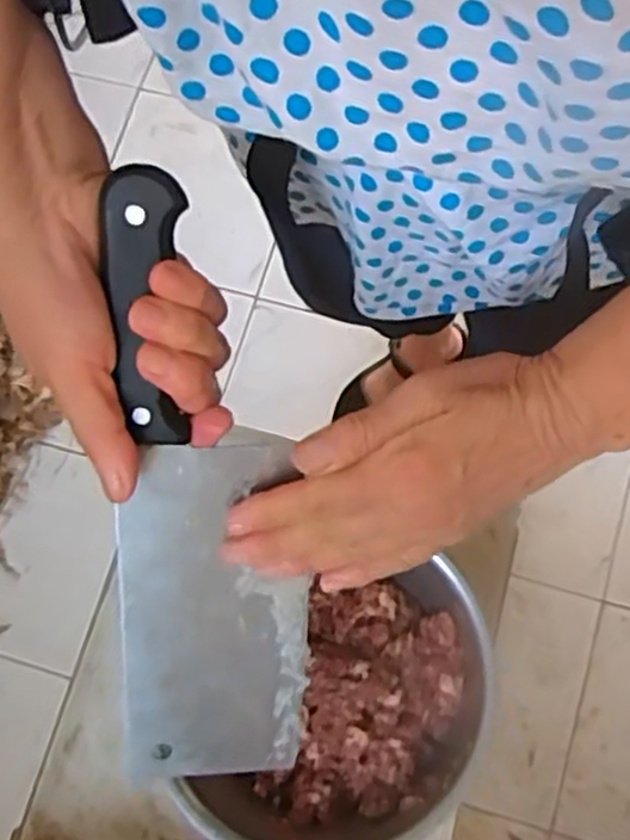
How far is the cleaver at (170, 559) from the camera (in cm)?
37.1
